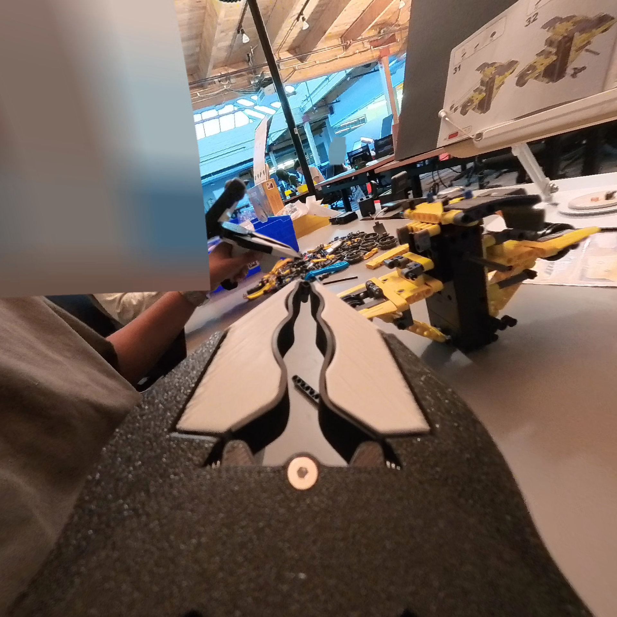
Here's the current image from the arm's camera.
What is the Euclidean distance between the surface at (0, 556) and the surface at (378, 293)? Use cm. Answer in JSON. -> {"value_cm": 27.3}
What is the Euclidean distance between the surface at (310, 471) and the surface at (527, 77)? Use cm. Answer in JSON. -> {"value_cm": 46.3}
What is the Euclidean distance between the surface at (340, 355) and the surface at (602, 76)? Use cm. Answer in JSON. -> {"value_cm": 40.6}
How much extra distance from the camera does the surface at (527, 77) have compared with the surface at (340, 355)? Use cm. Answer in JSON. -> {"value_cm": 21.3}
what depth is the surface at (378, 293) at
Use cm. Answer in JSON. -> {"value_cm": 21.0}
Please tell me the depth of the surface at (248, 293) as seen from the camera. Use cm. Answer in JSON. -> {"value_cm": 57.5}
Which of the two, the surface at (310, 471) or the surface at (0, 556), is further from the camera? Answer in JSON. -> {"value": "surface at (0, 556)"}
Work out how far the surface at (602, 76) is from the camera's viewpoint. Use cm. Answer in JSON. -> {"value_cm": 25.4}
